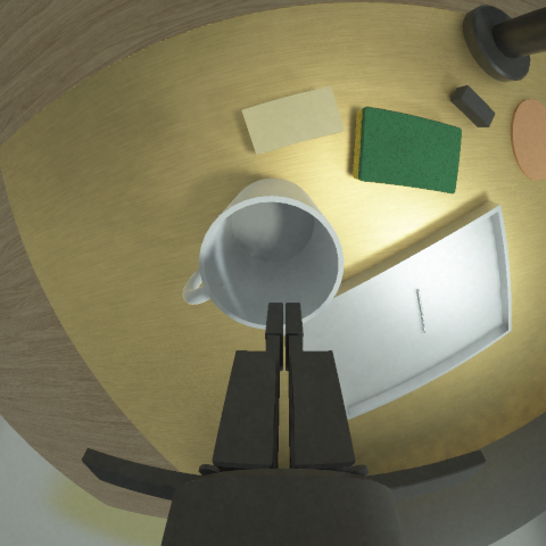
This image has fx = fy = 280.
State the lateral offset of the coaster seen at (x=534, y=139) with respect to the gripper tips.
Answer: About 290 mm right.
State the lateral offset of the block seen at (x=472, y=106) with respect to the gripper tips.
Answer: About 173 mm right.
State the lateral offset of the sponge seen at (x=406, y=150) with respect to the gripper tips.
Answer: About 100 mm right.
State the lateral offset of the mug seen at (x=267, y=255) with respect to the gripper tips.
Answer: About 15 mm left.
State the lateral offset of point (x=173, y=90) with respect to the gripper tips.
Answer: About 97 mm left.
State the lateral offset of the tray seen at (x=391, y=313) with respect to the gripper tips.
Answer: About 119 mm right.
